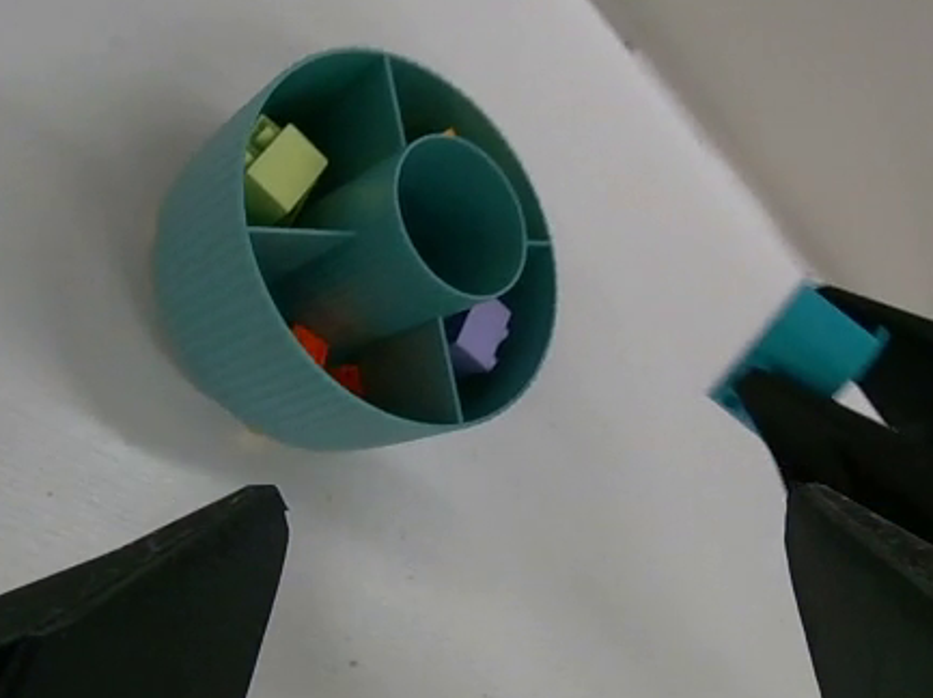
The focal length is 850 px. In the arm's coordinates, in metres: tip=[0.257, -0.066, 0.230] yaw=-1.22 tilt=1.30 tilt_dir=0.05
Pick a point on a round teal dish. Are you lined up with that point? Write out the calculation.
Round teal dish: at (238, 278)
Spot straight below the gripper: (85, 579)
Offset right in the picture ≈ 0.008 m
Offset up in the picture ≈ 0.093 m
Picture right, in the arm's axes = (cos(yaw), sin(yaw)) = (cos(-1.22), sin(-1.22)) = (0.344, -0.939)
Picture up, in the arm's axes = (-sin(yaw), cos(yaw)) = (0.939, 0.344)
Move = offset right * picture right + offset up * picture up = 0.008 * (0.344, -0.939) + 0.093 * (0.939, 0.344) = (0.090, 0.024) m
Target = tip + move = (0.257, -0.066) + (0.090, 0.024) = (0.347, -0.042) m
Length of the move = sqrt(0.090^2 + 0.024^2) = 0.093 m
Lined up (within 0.02 m)? 0.093 >= 0.02, so no
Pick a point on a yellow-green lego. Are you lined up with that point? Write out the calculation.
Yellow-green lego: at (285, 166)
Spot straight below the gripper: (85, 579)
Offset right in the picture ≈ 0.021 m
Offset up in the picture ≈ 0.141 m
Picture right, in the arm's axes = (cos(yaw), sin(yaw)) = (cos(-1.22), sin(-1.22)) = (0.344, -0.939)
Picture up, in the arm's axes = (-sin(yaw), cos(yaw)) = (0.939, 0.344)
Move = offset right * picture right + offset up * picture up = 0.021 * (0.344, -0.939) + 0.141 * (0.939, 0.344) = (0.140, 0.029) m
Target = tip + move = (0.257, -0.066) + (0.140, 0.029) = (0.397, -0.037) m
Length of the move = sqrt(0.140^2 + 0.029^2) = 0.143 m
Lined up (within 0.02 m)? 0.143 >= 0.02, so no
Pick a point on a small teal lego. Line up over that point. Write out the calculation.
Small teal lego: at (811, 343)
Spot straight below the gripper: (85, 579)
Offset right in the picture ≈ 0.142 m
Offset up in the picture ≈ 0.071 m
Picture right, in the arm's axes = (cos(yaw), sin(yaw)) = (cos(-1.22), sin(-1.22)) = (0.344, -0.939)
Picture up, in the arm's axes = (-sin(yaw), cos(yaw)) = (0.939, 0.344)
Move = offset right * picture right + offset up * picture up = 0.142 * (0.344, -0.939) + 0.071 * (0.939, 0.344) = (0.116, -0.109) m
Target = tip + move = (0.257, -0.066) + (0.116, -0.109) = (0.373, -0.175) m
Length of the move = sqrt(0.116^2 + (-0.109)^2) = 0.159 m
Already lined up (within 0.02 m)? 0.159 >= 0.02, so no
